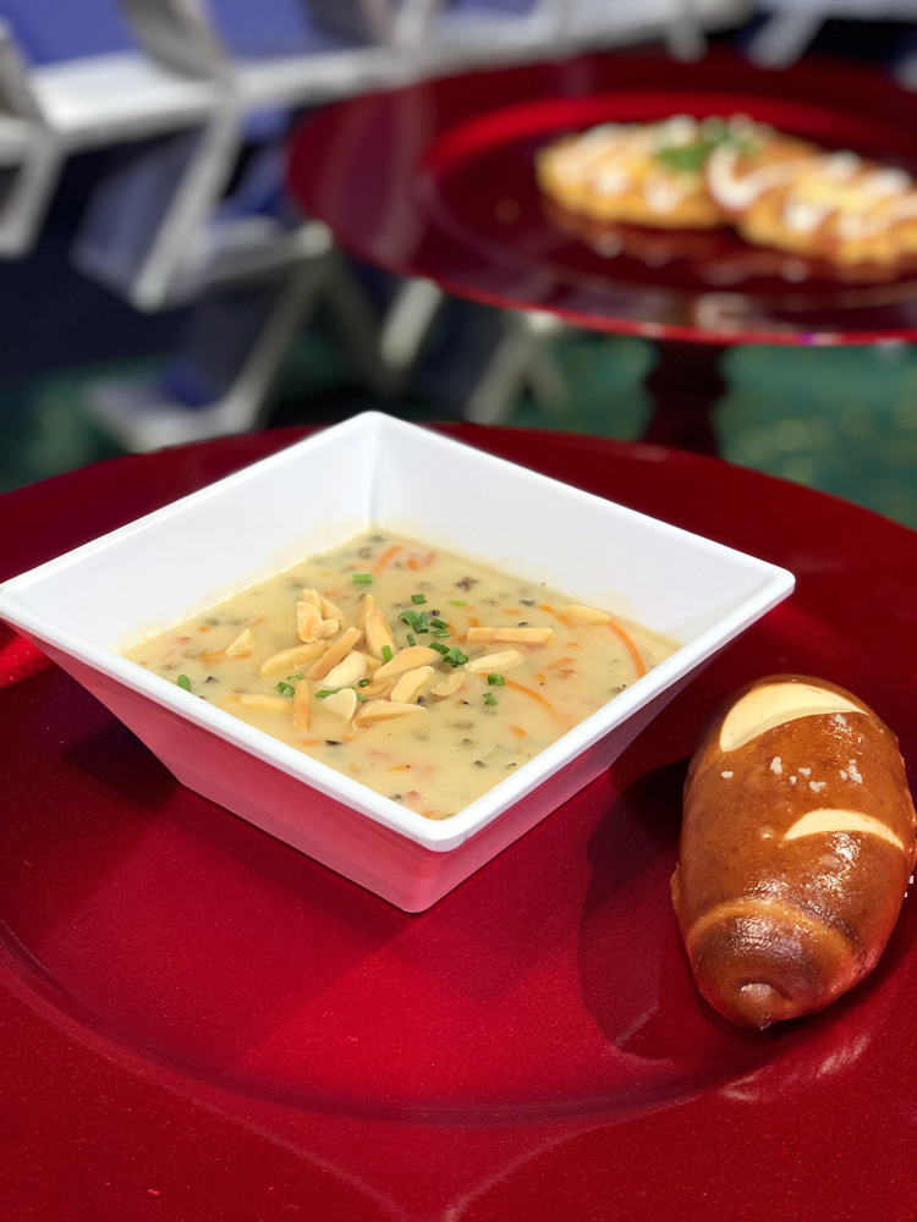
- Which is nearer to the camera, would you say: pixel (58, 506) or the soup at (407, 667)?
= soup at (407, 667)
- i need the depth for pixel (333, 935)
(Unit: millimetres) No need to be exact. Number only.
= 357
- closest to cam between pixel (750, 518) and pixel (613, 996)?
= pixel (613, 996)
- Can you measure pixel (333, 935) to the soup at (407, 667)? (Unit: millimetres) No need to be exact. Number only.
= 61
